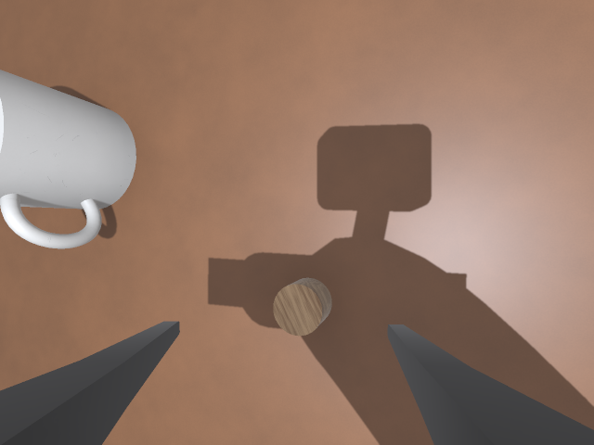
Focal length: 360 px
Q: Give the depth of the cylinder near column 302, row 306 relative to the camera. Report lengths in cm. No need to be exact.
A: 22 cm
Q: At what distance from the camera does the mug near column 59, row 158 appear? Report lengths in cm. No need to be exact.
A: 23 cm
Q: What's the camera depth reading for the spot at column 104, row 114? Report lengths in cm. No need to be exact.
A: 28 cm
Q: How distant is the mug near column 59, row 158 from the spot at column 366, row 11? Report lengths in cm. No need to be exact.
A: 22 cm
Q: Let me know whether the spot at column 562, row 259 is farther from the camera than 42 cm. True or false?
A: False
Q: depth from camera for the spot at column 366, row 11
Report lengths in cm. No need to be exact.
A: 24 cm
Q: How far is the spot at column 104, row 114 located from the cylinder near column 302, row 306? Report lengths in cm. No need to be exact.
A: 21 cm
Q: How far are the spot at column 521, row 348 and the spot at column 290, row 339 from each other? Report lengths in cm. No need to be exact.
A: 14 cm
